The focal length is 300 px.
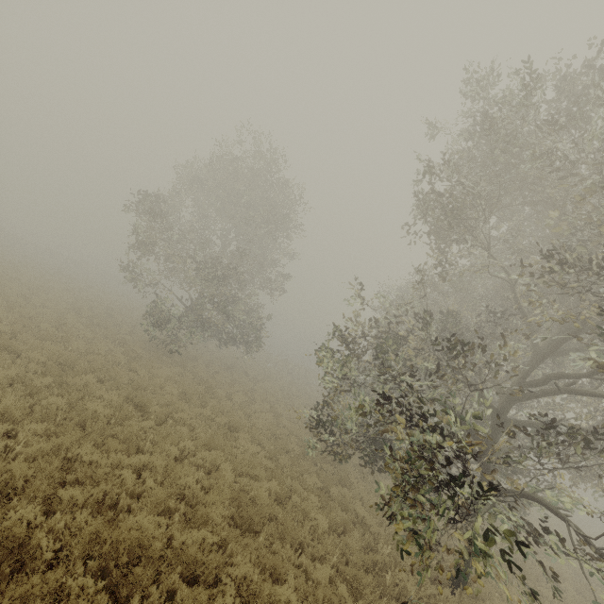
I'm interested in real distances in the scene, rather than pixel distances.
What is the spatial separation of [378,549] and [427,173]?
1125 centimetres

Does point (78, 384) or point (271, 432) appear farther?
point (271, 432)

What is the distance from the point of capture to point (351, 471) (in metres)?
13.7

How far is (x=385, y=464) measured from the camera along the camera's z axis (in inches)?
243

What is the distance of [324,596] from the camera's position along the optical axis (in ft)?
19.3

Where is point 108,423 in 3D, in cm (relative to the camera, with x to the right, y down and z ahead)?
(-608, 380, 946)

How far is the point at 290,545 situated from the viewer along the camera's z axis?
23.6ft

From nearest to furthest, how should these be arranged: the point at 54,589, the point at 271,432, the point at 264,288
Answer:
the point at 54,589 < the point at 271,432 < the point at 264,288

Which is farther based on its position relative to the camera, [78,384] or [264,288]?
[264,288]

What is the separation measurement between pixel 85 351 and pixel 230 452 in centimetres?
906

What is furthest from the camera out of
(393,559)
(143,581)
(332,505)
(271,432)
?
(271,432)

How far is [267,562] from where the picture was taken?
602cm

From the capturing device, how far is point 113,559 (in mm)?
4977

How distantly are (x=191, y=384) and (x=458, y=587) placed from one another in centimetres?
1302

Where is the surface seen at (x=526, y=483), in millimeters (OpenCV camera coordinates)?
(4604, 3732, 6203)

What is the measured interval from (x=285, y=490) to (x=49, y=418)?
21.9ft

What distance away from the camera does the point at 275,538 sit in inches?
286

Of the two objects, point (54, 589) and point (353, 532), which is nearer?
point (54, 589)

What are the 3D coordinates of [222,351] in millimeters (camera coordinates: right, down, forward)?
(-8409, 5224, 31844)

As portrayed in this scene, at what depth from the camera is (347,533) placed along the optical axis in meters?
8.70

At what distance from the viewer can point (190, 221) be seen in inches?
937
